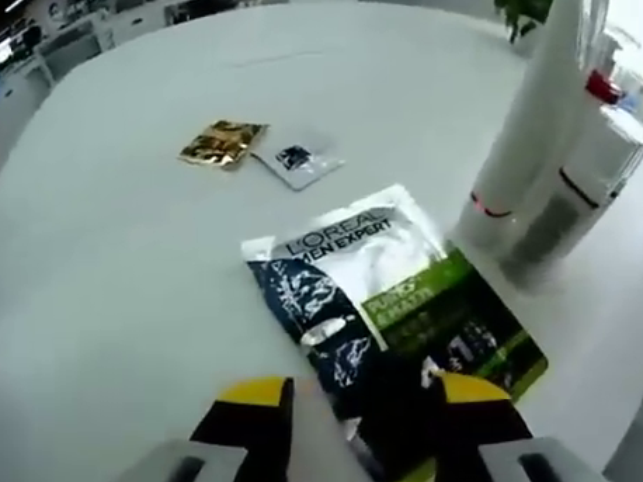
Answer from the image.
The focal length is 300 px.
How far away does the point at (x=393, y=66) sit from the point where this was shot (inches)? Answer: 14.7
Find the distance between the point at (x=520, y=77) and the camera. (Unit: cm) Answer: 43.4
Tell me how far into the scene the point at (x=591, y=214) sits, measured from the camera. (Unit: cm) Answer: 10.0
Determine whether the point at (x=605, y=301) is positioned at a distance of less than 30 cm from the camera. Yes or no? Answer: Yes
